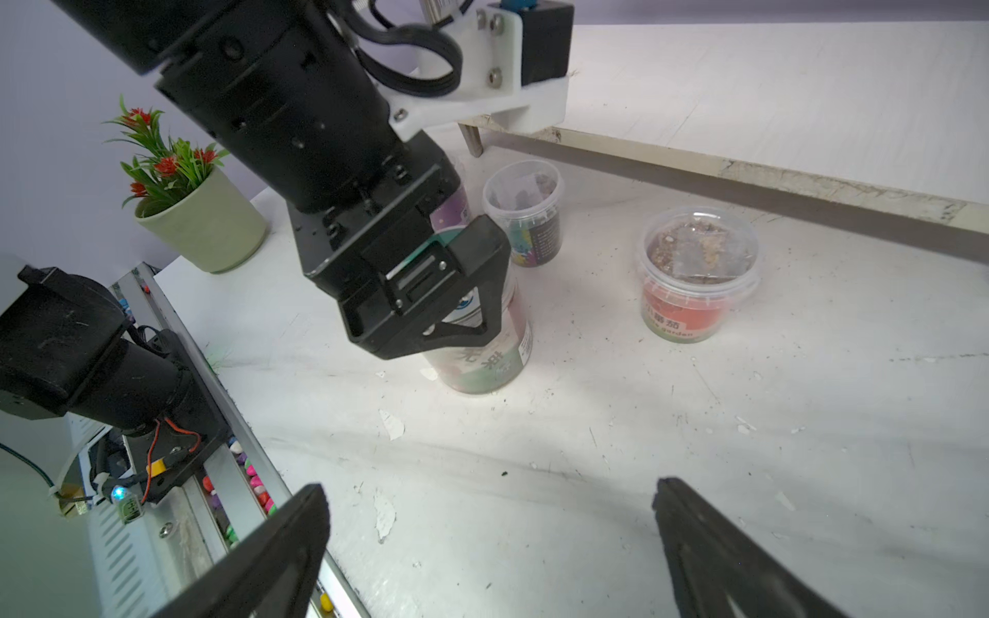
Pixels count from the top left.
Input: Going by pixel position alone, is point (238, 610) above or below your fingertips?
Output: below
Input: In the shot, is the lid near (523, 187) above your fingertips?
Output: yes
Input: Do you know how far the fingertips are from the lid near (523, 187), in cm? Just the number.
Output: 24.4
